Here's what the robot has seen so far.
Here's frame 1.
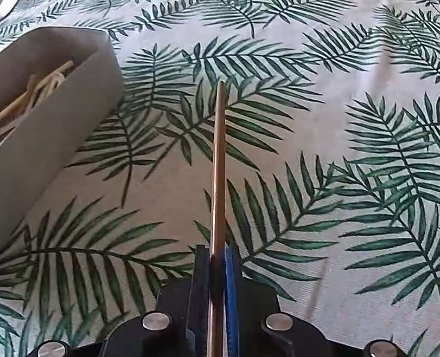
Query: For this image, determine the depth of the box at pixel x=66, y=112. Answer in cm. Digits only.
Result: 21.0
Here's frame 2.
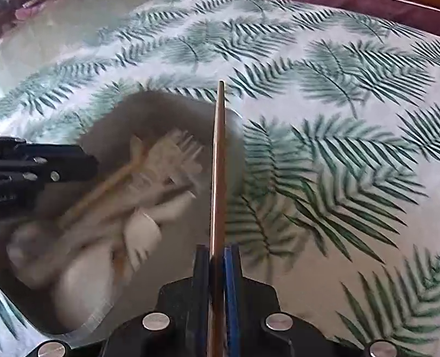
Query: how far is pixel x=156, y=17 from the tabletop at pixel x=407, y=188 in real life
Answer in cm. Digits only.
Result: 52.9
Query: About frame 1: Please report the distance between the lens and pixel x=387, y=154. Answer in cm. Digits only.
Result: 20.8
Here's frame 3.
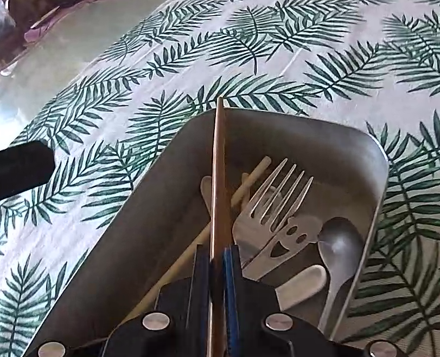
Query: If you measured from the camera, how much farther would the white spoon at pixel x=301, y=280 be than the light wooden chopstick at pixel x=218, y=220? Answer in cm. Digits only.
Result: 2.8
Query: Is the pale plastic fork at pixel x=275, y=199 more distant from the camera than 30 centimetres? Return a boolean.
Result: false
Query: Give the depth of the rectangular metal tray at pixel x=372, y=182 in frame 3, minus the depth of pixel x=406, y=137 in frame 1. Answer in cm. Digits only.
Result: -4.6
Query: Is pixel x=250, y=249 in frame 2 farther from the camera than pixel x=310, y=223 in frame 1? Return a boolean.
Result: true
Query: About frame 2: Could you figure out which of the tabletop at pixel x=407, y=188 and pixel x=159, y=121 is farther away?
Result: pixel x=159, y=121
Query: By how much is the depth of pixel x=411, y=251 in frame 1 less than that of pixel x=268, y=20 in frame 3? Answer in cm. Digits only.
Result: 22.4
